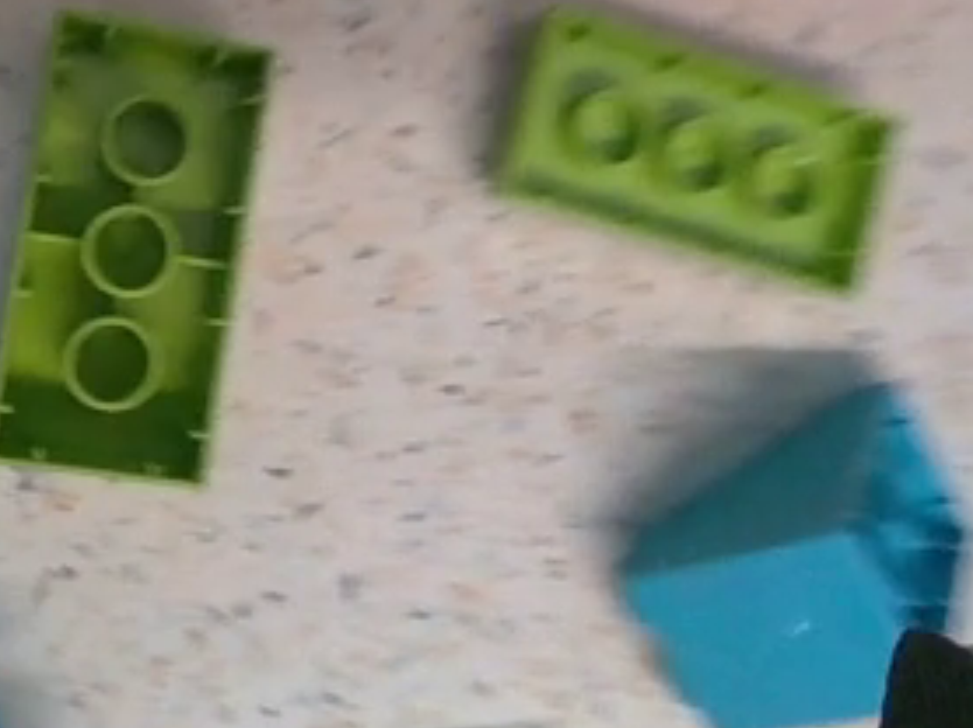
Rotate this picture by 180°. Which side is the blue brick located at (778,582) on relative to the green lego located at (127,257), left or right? Left
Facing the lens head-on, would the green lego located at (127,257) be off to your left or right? Right
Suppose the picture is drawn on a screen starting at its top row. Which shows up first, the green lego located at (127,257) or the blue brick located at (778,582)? The green lego
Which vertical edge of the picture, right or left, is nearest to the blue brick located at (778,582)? Right
